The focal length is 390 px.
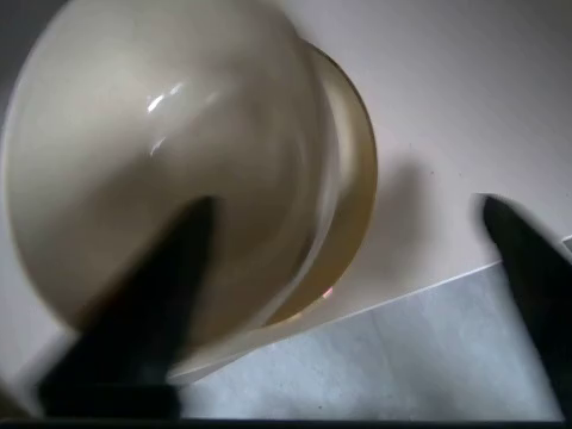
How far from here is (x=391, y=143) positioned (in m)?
0.193

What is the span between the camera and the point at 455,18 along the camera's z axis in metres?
0.191

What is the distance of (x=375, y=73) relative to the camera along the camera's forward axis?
0.198 m

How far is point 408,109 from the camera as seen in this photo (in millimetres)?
192

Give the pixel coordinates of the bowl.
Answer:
[168,179]

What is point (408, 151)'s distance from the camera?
0.190m

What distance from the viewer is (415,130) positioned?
0.624ft
